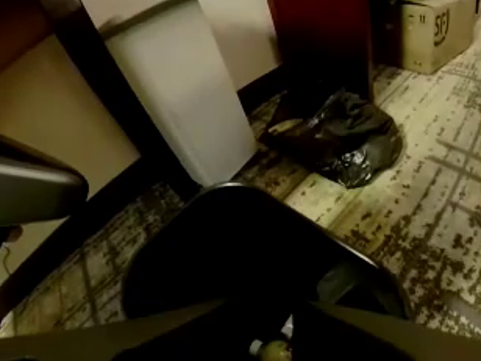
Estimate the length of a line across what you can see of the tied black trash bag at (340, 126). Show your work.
Real size ≈ 23.5 cm
Edge pixels: (317, 170), (357, 96)
Apparent size = √((357 - 317)² + (170 - 96)²) = 84 px
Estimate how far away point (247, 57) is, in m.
0.922
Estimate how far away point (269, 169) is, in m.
0.758
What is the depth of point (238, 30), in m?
0.835
